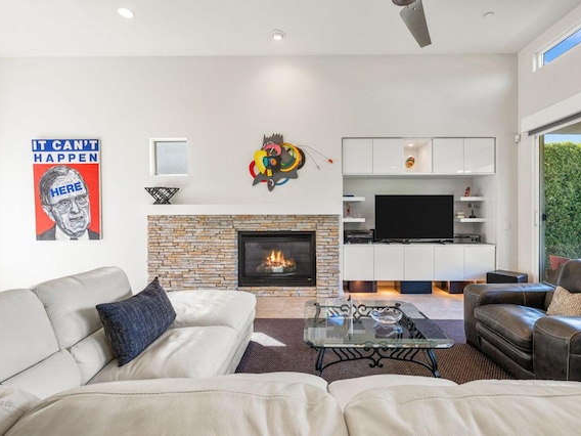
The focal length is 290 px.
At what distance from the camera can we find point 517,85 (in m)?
4.10

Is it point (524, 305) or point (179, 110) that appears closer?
point (524, 305)

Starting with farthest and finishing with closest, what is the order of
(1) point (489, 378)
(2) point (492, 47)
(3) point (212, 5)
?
(2) point (492, 47) > (3) point (212, 5) > (1) point (489, 378)

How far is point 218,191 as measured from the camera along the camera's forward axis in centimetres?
428

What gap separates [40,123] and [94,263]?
2204mm

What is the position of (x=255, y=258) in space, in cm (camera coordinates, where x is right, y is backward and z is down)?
(-53, -440, 62)

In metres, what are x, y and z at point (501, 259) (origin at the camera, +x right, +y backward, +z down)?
(3.12, -4.14, 0.61)

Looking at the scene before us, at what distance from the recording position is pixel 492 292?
2.43 meters

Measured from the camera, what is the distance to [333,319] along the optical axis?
233 cm

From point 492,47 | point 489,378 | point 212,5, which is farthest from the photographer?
point 492,47

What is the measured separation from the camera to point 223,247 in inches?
168

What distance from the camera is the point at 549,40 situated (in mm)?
3532

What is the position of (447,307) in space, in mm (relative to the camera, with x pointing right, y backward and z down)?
(2049, -3682, 1166)

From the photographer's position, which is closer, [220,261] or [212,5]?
[212,5]

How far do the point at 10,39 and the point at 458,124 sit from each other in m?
6.24

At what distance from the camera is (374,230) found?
4416 millimetres

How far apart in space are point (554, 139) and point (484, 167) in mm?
824

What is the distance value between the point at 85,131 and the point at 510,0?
5.67 m

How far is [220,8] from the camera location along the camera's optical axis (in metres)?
3.26

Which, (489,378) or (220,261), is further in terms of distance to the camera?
(220,261)

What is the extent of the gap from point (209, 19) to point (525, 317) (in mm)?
4316

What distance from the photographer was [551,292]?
2.41m

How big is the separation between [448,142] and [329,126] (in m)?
1.76
